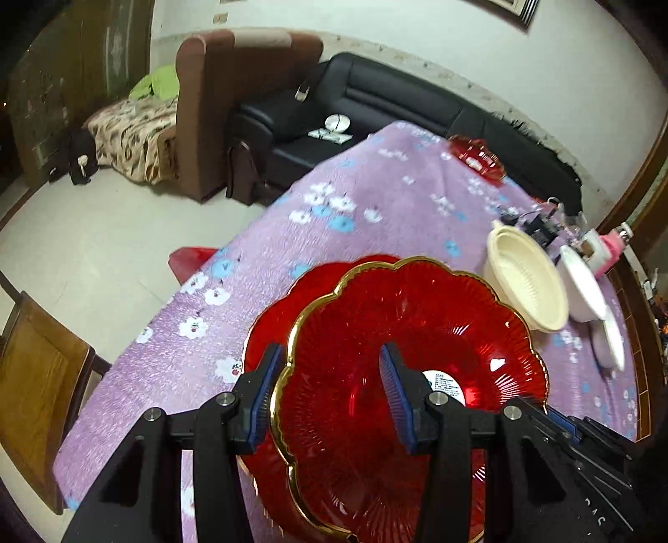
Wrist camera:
> Which is the far one, the spot at pixel (145, 264) or the spot at pixel (317, 399)?
the spot at pixel (145, 264)
> The spot at pixel (347, 73) nearer to the lens than the spot at pixel (159, 138)?
no
> I want to know how far the spot at pixel (415, 87) is from the camera.
42.3 inches
> Could you tell me how far apart the spot at pixel (145, 264) and the spot at pixel (317, 399) really are?
49.8 inches
